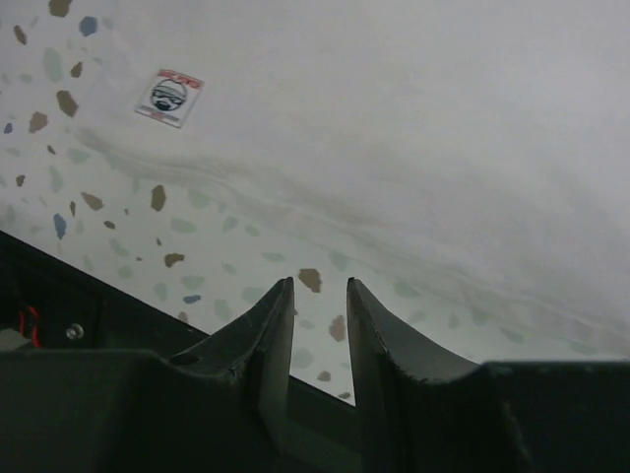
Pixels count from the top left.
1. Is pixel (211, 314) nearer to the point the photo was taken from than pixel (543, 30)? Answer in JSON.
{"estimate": false}
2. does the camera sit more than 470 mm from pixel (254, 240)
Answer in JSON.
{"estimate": false}
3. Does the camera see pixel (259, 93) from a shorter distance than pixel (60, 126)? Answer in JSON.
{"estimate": true}
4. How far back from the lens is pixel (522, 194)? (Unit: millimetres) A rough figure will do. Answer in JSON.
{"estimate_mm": 220}
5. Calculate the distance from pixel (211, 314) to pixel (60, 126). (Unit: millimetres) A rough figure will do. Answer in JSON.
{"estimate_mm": 183}
